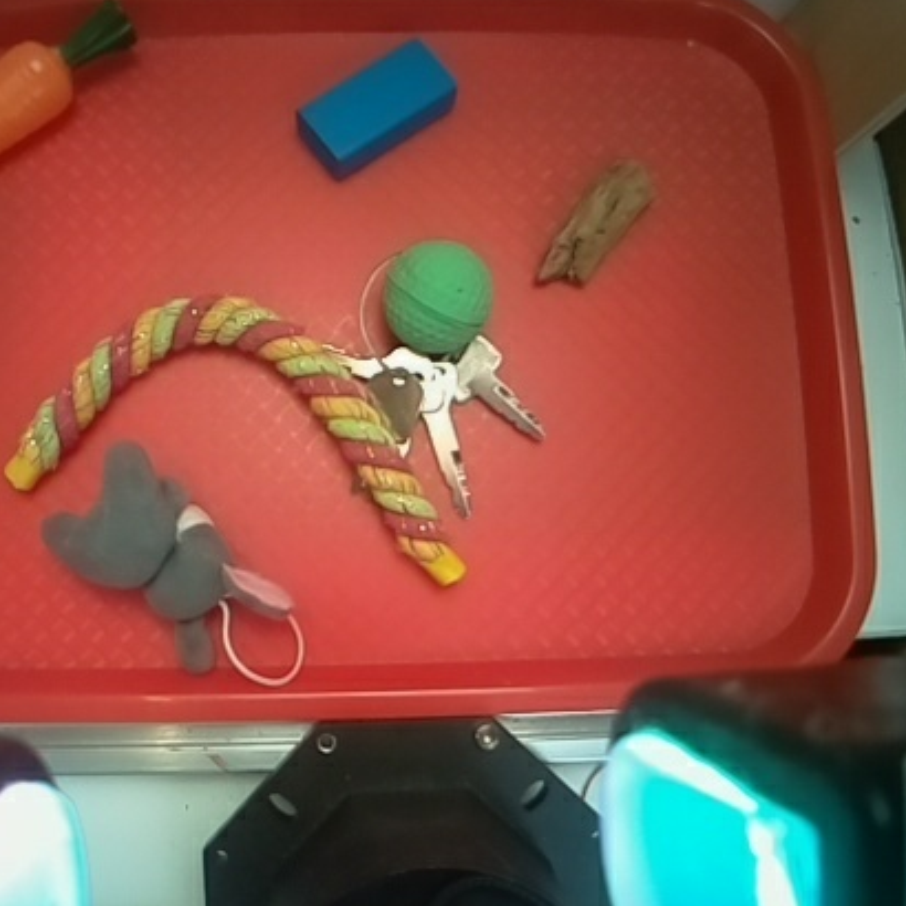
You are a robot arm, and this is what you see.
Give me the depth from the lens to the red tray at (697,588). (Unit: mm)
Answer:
284 millimetres
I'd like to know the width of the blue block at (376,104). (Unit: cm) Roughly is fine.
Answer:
3 centimetres
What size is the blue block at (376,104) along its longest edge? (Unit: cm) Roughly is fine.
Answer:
6 centimetres
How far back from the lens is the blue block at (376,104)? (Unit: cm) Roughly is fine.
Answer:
28 centimetres
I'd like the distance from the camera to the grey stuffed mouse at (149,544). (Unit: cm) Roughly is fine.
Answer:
25 centimetres
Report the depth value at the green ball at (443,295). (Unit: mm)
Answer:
260 millimetres
